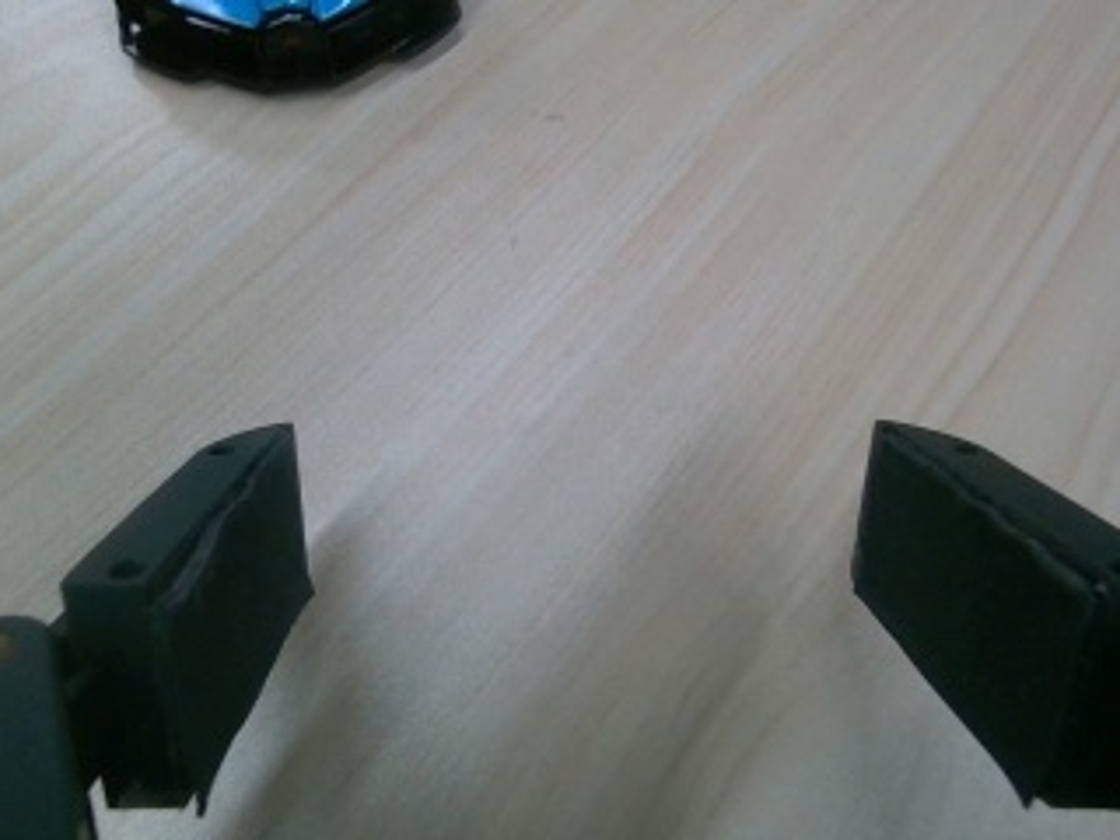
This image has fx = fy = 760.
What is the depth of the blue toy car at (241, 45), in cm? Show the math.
True size ≈ 6.0 cm
Edge pixels: (124, 45), (428, 45)
Size in the image = 428 − 124 = 304 px
Depth = focal length × true size / size in the image = 760 × 6.0 / 304 = 15.0 cm
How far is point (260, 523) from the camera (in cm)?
8.3
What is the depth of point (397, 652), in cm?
11.4
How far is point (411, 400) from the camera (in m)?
0.130
